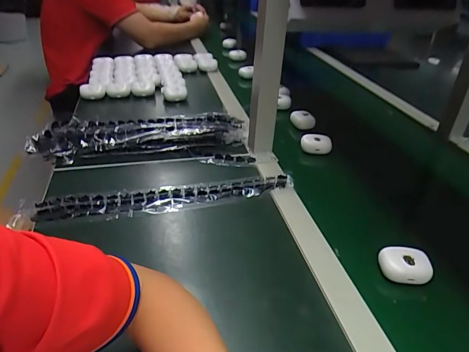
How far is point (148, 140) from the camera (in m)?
0.662
